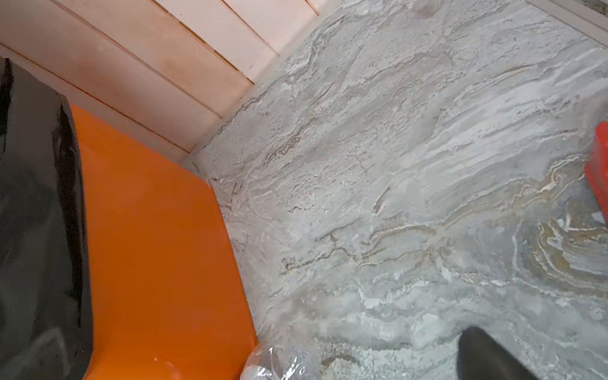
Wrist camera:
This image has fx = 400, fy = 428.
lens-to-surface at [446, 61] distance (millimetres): 345
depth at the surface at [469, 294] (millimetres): 288
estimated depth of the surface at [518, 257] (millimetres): 278
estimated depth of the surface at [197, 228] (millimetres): 391
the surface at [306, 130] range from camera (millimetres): 417
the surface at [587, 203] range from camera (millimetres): 264
